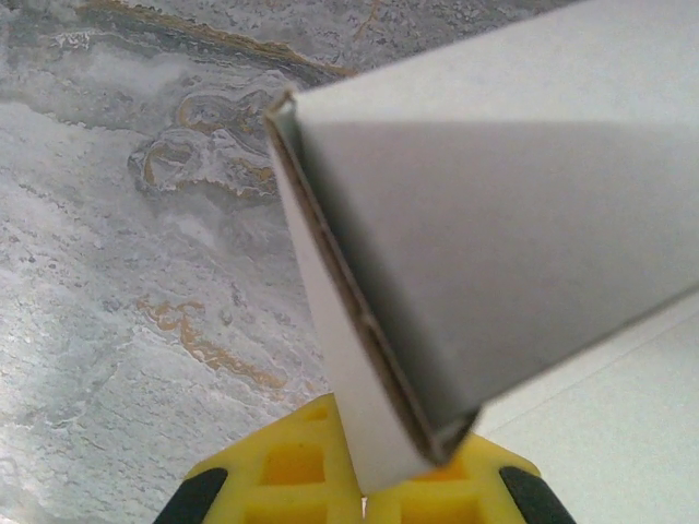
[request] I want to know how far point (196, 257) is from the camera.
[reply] 17.7 centimetres
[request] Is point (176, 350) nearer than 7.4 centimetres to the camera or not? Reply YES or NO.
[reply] NO
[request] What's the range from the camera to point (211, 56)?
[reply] 16.5 centimetres
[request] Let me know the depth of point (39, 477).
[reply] 18.9 centimetres
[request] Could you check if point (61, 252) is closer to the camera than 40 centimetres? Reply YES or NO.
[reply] YES
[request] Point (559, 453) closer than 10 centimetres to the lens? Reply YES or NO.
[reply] NO
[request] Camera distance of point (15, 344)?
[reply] 17.8 centimetres
